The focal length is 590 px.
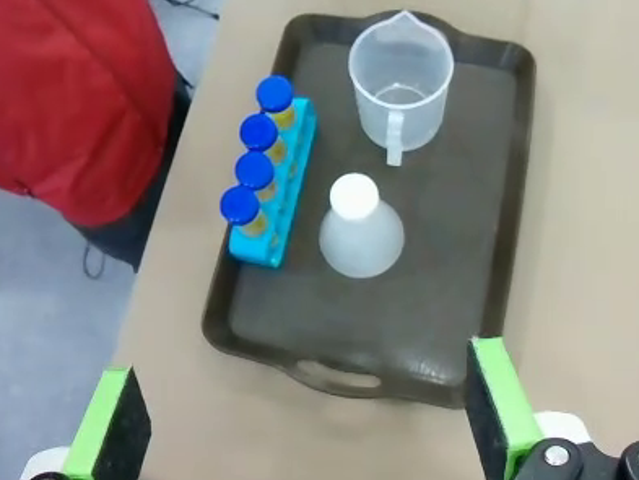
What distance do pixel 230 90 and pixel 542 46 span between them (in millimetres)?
372

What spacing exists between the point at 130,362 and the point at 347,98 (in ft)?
1.22

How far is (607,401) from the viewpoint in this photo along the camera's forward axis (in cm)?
53.7

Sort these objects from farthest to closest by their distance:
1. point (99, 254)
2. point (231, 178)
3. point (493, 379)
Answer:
point (99, 254)
point (231, 178)
point (493, 379)

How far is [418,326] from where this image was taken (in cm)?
57.5

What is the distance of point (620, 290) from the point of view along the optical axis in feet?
1.84

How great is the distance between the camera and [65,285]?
1.61m

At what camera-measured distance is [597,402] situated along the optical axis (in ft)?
1.76

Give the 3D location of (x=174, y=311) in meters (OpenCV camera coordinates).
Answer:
(-0.152, 0.077, 0.612)

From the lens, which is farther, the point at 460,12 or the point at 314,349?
the point at 460,12

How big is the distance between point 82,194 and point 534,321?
21.77 inches

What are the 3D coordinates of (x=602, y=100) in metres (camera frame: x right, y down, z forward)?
(0.326, -0.153, 0.610)

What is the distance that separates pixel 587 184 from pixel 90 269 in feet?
4.60

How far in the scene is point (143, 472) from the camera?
0.57 metres

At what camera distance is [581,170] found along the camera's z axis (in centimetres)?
59.6

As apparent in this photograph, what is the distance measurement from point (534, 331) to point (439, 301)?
102 millimetres

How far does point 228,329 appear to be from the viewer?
594mm

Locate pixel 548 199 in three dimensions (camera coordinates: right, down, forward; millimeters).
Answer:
(243, -40, 594)

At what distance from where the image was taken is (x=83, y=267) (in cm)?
162.0

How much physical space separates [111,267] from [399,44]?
50.15 inches

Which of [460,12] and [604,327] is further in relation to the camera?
[460,12]

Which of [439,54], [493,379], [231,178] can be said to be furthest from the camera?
[231,178]

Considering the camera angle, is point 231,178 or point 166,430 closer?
point 166,430
